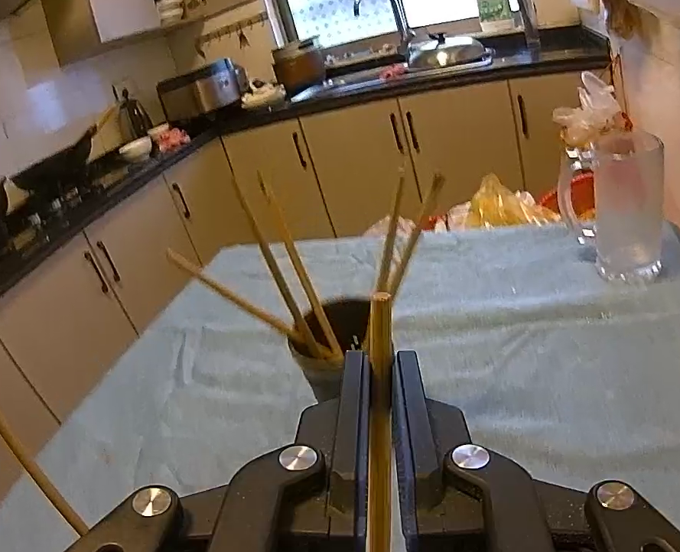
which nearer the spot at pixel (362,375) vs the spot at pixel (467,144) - The spot at pixel (362,375)
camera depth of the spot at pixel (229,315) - 62.5 centimetres
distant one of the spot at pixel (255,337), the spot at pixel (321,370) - The spot at pixel (255,337)
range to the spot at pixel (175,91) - 166.7 centimetres
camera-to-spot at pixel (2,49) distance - 129.2 centimetres
